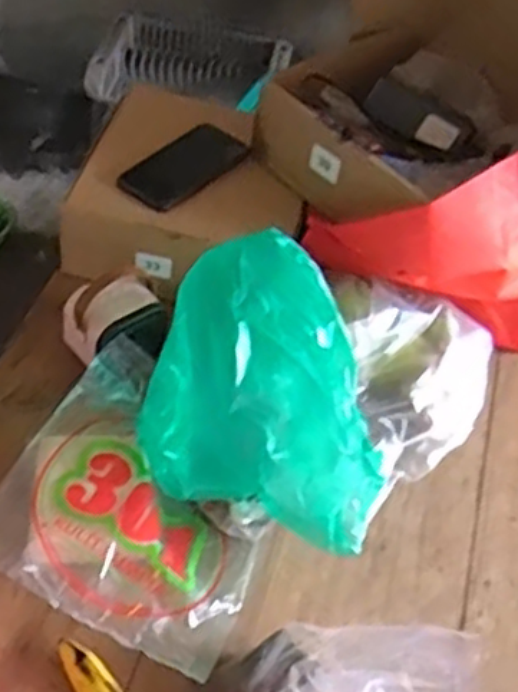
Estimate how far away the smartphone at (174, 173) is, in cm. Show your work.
Edge pixels: (133, 198), (233, 136)
Physical size across the view ≈ 13.8 cm
Apparent size = √((233 - 133)² + (198 - 136)²) = 118 px
Focal length ≈ 870 px
Depth = focal length · physical size / apparent size = 870 · 13.8 / 118 = 101.7 cm
